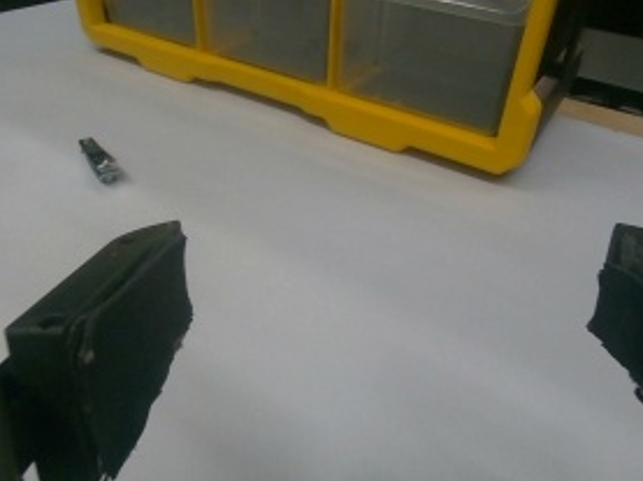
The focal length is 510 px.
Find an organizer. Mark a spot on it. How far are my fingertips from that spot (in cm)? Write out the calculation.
Where the fingertips would meet: pixel (380, 252), depth ~ 11.2 cm
Organizer: pixel (412, 40), depth ~ 29.7 cm
Forward = object depth - fingertip depth = 29.7 - 11.2 = 18.5 cm
Right of the fingertips ~ 3.3 cm
Down from the fingertips ~ -11.4 cm
Total distance = sqrt(forward**2 + right**2 + down**2) = sqrt(18.5**2 + 3.3**2 + (-11.4)**2) = 22.0 cm
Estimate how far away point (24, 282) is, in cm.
21.9
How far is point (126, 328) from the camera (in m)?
0.067
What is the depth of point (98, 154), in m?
0.291
